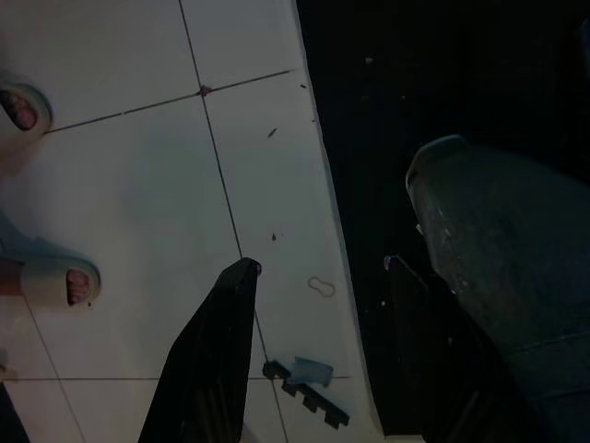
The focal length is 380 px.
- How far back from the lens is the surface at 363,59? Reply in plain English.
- Around 55.8 cm.
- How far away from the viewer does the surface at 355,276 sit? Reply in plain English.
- Approximately 65.9 cm.
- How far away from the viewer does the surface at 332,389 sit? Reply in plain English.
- About 75.4 cm from the camera.
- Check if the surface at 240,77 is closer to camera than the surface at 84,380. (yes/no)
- Yes
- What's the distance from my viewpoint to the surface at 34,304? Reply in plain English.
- Its depth is about 73.7 cm.
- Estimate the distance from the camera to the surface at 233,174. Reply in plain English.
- Estimated at 64.1 cm.
